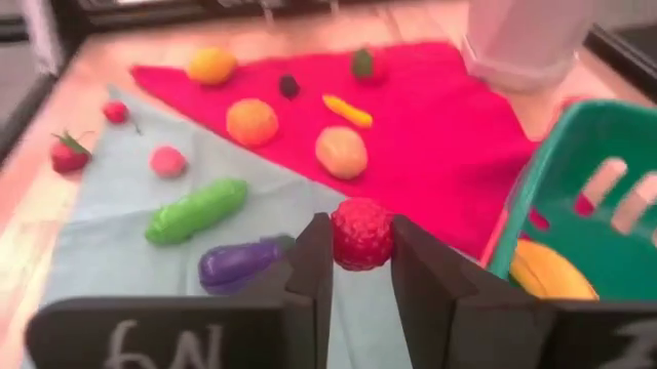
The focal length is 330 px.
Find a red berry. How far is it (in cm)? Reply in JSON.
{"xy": [361, 235], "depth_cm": 9.7}
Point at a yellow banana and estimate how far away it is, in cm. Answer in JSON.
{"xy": [544, 272], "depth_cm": 21.9}
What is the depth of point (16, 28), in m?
0.52
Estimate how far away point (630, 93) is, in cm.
37.1
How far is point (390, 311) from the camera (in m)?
0.23
